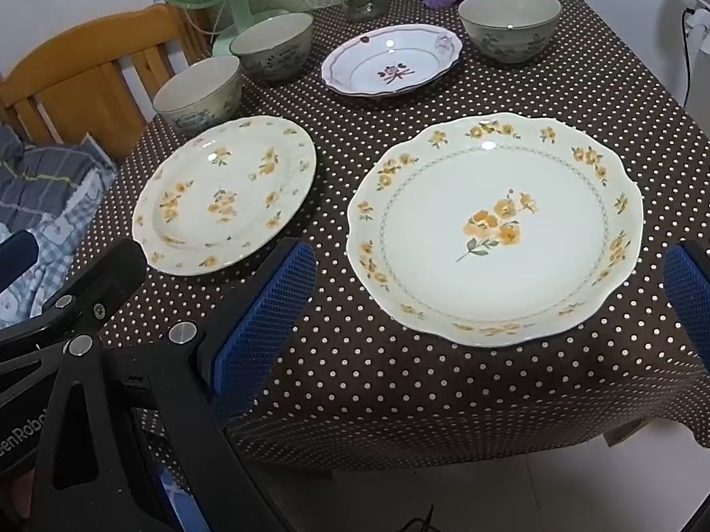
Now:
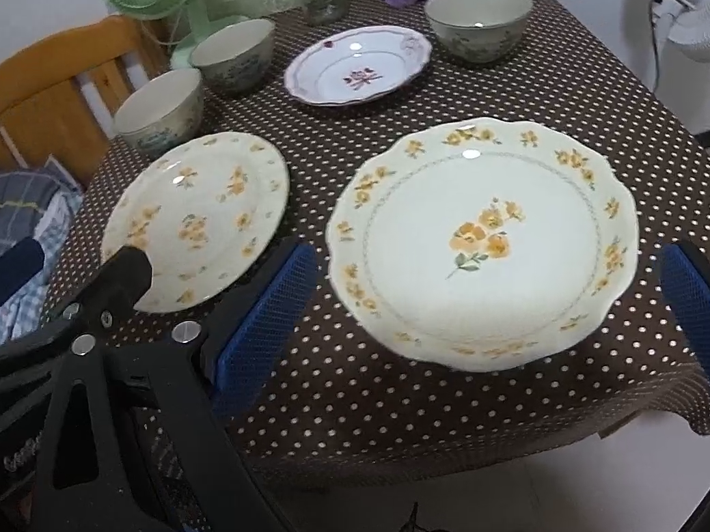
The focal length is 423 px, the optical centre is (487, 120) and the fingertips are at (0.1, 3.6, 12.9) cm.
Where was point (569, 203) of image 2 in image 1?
[581, 198]
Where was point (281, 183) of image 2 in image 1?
[310, 164]
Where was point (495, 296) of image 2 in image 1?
[500, 279]
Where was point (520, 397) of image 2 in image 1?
[514, 378]
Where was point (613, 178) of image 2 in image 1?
[624, 176]
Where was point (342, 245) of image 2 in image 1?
[360, 223]
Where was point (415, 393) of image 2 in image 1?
[415, 366]
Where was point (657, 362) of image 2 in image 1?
[654, 358]
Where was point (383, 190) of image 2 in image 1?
[404, 175]
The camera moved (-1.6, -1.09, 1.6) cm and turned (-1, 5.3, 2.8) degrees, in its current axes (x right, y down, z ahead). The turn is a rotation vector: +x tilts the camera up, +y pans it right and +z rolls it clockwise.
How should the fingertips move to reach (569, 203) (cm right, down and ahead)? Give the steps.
Match in image 1: (581, 198)
Lens distortion: small
Without the rotation = (581, 198) rotated by (1, -5.3, -2.8) degrees = (544, 186)
Shift in x = 544 - 569 = -25 px
Pixels from centre = 544 - 487 = 57 px
Depth = (focal length * move right - pixels from centre * move ahead) / shift = (423 * (-1.6) - 57 * 1.6) / (-25) = (-676.8 - 91.2) / (-25) = -768 / (-25) = 30.7 cm
Right of the camera: about 6.1 cm
Down from the camera: about 6.2 cm
From the fingertips = (right, down, depth) - fingertips = (6.1, 6.2, 30.7) - (0.1, 3.6, 12.9) = (6.0, 2.6, 17.8) cm
Would closing now pinch that exact spot? no
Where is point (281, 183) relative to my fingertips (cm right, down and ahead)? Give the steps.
Match in image 1: (310, 164)
Lens distortion: too large to triangulate
Estimated depth: about 31.1 cm
Right of the camera: about -16.7 cm
Down from the camera: about 5.1 cm
From the fingertips = (right, down, depth) - fingertips = (-16.7, 5.1, 31.1) - (0.1, 3.6, 12.9) = (-16.8, 1.5, 18.2) cm
Would closing now pinch that exact spot? no
